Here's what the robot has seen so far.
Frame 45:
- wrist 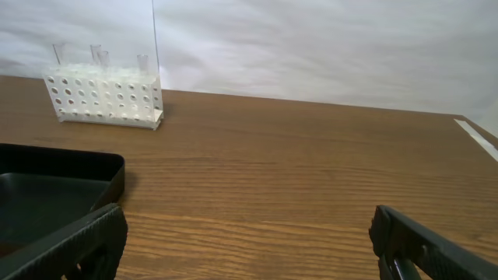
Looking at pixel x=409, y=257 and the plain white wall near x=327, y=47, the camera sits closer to pixel x=409, y=257.
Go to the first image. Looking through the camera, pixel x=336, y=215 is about 12.8 inches away.
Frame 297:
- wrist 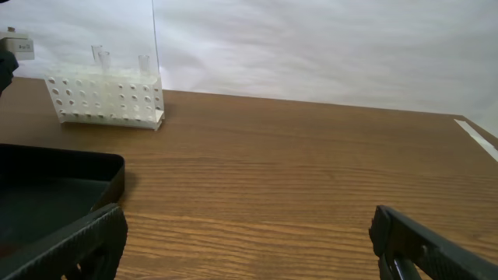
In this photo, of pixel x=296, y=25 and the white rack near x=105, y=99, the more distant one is pixel x=296, y=25.
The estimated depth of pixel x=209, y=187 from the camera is 13.8 inches.
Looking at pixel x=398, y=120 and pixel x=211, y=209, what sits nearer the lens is pixel x=211, y=209.
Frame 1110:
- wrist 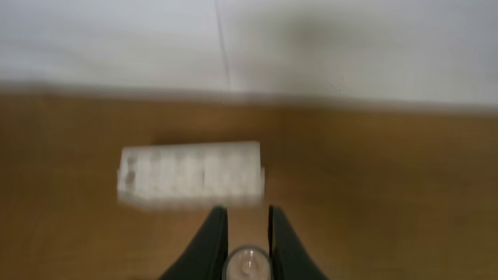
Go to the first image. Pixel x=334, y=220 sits 12.5 inches from the camera.
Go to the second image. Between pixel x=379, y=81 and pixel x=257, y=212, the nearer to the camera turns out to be pixel x=257, y=212.
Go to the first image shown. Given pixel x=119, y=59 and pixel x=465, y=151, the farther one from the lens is pixel x=119, y=59.
